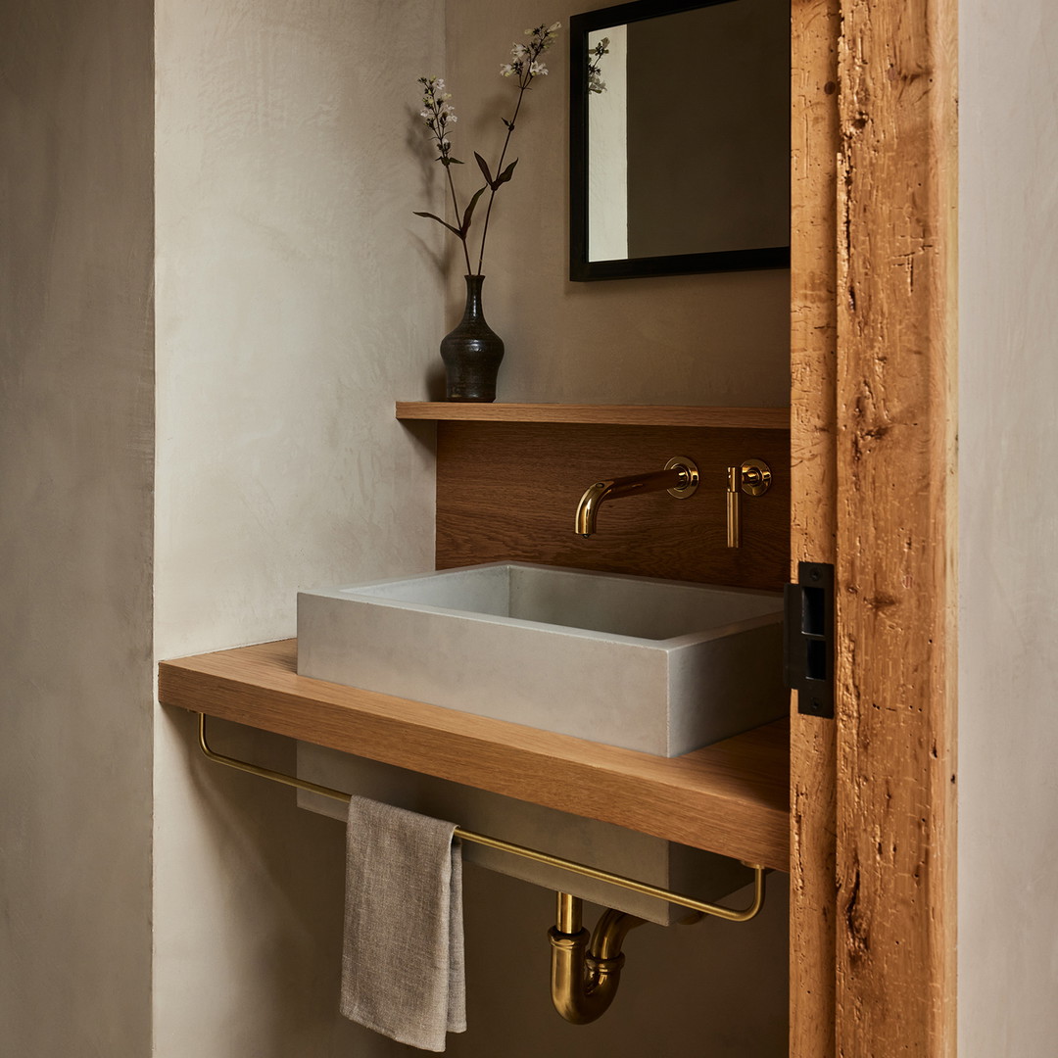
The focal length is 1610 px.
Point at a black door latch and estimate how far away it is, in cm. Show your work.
Position in the image: (810, 638)
Endpoints: (809, 562), (811, 715)
Size in pixels = √((811 − 809)² + (715 − 562)²) = 153 px
Real size ≈ 15.6 cm
Distance from the camera = focal length × real size / size in pixels = 1610 × 15.6 / 153 = 164.2 cm
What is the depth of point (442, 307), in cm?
283.7
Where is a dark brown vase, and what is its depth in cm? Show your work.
Position in the image: (472, 352)
Endpoints: (470, 400), (475, 275)
Size in pixels = √((475 − 470)² + (400 − 275)²) = 125 px
Real size ≈ 20.7 cm
Distance from the camera = focal length × real size / size in pixels = 1610 × 20.7 / 125 = 266.6 cm
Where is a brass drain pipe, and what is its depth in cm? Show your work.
Position in the image: (586, 960)
Endpoints: (578, 1024), (579, 897)
Size in pixels = √((579 − 578)² + (1024 − 897)²) = 127 px
Real size ≈ 18.0 cm
Distance from the camera = focal length × real size / size in pixels = 1610 × 18.0 / 127 = 228.2 cm
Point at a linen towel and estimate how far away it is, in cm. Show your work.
Position in the image: (404, 926)
Endpoints: (391, 805), (413, 1046)
Size in pixels = √((413 − 391)² + (1046 − 805)²) = 242 px
Real size ≈ 32.5 cm
Distance from the camera = focal length × real size / size in pixels = 1610 × 32.5 / 242 = 216.2 cm
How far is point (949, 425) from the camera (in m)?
1.551
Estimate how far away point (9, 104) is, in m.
2.584
